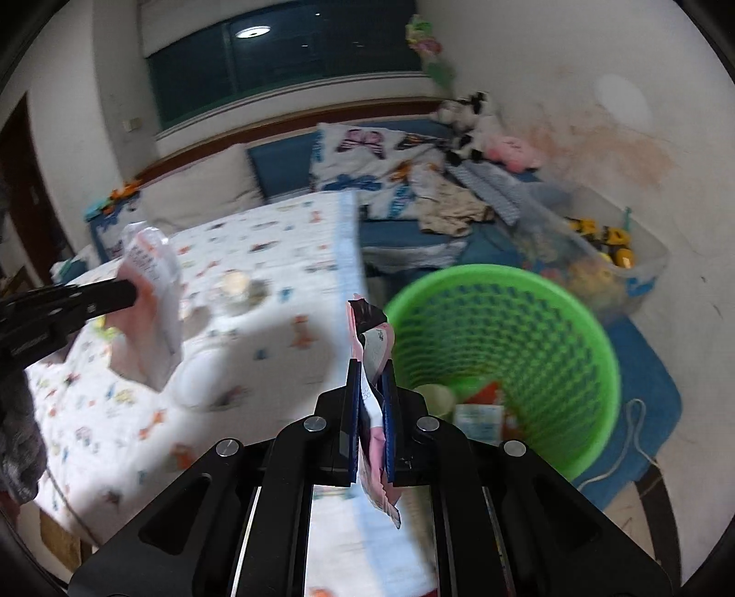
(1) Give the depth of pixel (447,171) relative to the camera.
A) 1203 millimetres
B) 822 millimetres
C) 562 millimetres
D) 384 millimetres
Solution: A
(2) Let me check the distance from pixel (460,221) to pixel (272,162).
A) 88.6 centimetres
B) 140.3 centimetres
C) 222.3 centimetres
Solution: A
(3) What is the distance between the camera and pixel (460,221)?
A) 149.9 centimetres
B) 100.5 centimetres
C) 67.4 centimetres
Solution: B
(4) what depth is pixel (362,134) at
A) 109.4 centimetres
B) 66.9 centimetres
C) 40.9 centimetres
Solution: A
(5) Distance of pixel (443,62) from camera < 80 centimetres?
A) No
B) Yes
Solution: A
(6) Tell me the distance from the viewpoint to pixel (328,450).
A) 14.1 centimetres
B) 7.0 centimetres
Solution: B
